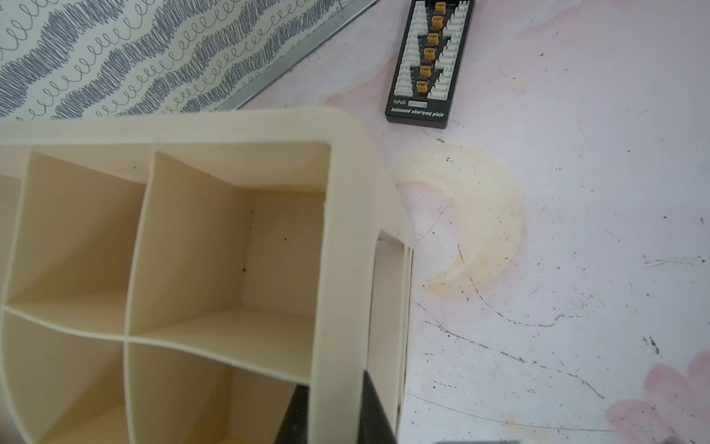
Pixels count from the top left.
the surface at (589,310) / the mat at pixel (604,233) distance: 7 centimeters
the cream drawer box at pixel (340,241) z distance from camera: 7 centimeters
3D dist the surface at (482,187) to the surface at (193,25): 36 centimeters
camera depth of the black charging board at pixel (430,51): 34 centimeters
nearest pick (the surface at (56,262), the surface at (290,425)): the surface at (290,425)
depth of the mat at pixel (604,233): 30 centimeters
